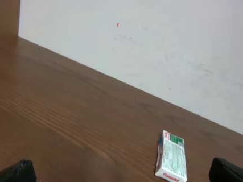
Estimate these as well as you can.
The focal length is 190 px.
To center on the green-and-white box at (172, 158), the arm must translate right.
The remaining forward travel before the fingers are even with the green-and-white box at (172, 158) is 7.4 inches.
